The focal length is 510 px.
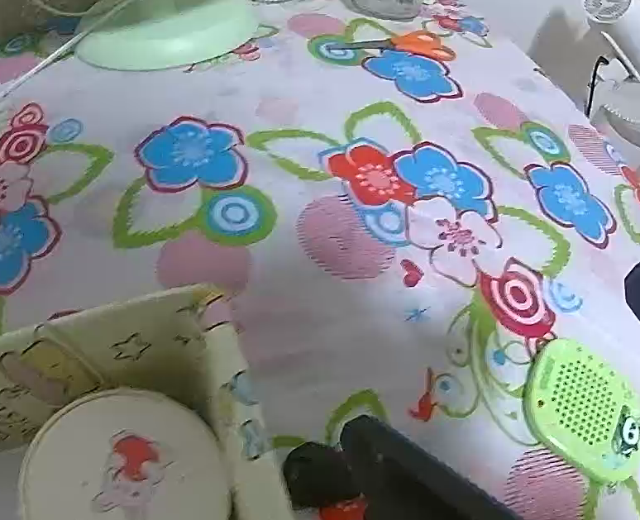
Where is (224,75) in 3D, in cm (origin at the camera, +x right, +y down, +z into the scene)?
(-7.0, -15.8, 40.4)

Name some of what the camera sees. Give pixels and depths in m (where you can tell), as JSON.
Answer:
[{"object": "round cream mirror case", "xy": [124, 487]}, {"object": "black key", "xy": [318, 474], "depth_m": 0.222}, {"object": "green perforated gadget", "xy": [587, 408], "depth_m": 0.266}]

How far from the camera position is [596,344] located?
30.1 cm

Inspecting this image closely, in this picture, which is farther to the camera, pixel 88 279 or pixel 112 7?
pixel 112 7

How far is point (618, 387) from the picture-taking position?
27.6 cm

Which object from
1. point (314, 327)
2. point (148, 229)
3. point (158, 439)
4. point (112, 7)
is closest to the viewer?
point (158, 439)

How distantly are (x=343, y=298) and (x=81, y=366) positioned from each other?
0.157 m

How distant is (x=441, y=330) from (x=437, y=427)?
0.058 meters

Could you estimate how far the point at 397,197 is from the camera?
340 millimetres

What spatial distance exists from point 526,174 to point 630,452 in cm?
21.8

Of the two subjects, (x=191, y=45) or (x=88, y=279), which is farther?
(x=191, y=45)

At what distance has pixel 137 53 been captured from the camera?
40.2 centimetres

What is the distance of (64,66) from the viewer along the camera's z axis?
40.8cm

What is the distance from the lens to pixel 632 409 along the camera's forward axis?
0.270 metres

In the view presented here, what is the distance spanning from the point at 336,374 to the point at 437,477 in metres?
0.191

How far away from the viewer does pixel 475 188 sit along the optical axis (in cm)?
36.0

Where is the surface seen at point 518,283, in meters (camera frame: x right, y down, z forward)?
(0.130, 0.008, 0.315)

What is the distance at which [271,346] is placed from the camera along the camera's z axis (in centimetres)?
26.4
